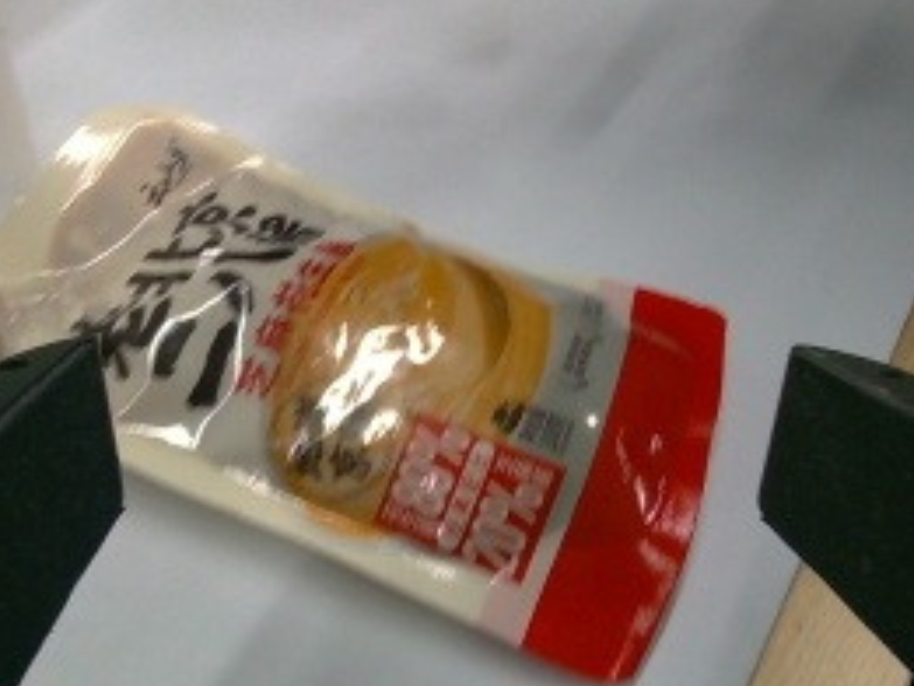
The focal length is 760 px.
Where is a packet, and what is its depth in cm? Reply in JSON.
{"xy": [432, 407], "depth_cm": 14.7}
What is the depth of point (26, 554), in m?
0.08
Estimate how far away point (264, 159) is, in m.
0.20
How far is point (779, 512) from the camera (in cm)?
9.3
